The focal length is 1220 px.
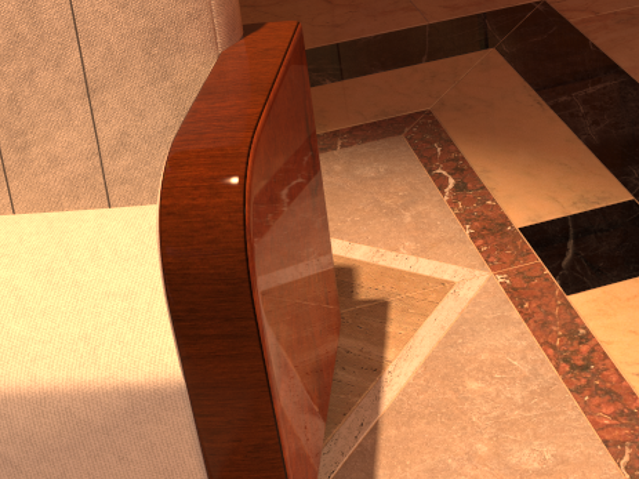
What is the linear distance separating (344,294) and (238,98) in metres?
0.71

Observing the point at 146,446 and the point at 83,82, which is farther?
the point at 83,82

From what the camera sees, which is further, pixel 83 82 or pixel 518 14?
pixel 518 14

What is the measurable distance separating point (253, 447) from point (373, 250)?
825mm

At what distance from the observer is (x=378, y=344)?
207cm

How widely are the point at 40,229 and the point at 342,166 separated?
95 centimetres

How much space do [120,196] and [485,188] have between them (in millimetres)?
882

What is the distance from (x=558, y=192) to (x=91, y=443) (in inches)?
46.2

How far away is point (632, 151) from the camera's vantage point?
2.49 m

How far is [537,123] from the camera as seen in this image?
2644 mm

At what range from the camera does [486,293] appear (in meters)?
2.15

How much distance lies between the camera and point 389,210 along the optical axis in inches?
95.6

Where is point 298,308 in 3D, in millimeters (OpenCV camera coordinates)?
(-27, 92, 1683)

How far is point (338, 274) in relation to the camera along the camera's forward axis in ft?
7.43

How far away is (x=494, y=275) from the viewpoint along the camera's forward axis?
219 cm

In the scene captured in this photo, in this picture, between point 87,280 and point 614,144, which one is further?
point 614,144

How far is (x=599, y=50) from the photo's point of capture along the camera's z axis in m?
2.91

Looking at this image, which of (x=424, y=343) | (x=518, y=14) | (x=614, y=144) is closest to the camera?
(x=424, y=343)

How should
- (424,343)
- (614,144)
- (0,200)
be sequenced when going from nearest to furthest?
(0,200) → (424,343) → (614,144)

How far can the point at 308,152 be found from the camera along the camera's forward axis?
183 centimetres

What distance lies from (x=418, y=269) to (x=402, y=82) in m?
0.80

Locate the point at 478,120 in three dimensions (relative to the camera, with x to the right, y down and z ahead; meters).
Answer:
(0.35, -0.26, 2.69)

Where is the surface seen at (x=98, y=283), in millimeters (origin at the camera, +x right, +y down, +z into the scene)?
(-287, 56, 1641)
